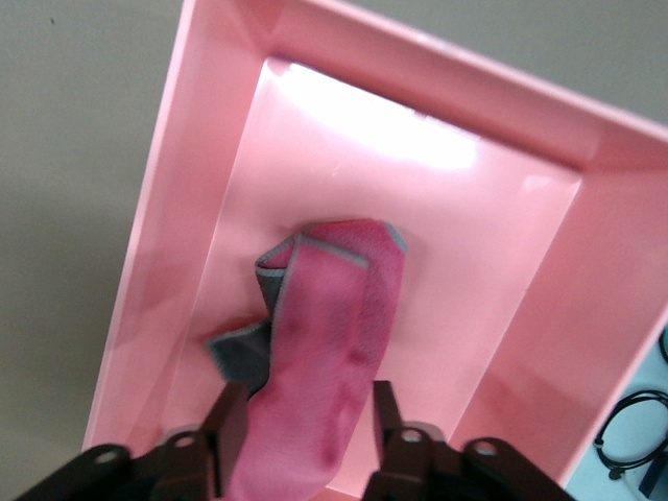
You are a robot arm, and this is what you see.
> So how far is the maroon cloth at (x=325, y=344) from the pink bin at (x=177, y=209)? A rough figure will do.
Around 13 cm
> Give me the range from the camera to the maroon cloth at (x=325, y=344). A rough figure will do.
Around 27 cm
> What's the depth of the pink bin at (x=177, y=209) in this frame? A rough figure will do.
Around 21 cm
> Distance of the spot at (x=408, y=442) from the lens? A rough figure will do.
Around 11 cm
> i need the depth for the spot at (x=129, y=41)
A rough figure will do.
Around 25 cm
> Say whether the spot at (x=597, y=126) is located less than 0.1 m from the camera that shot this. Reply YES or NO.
NO
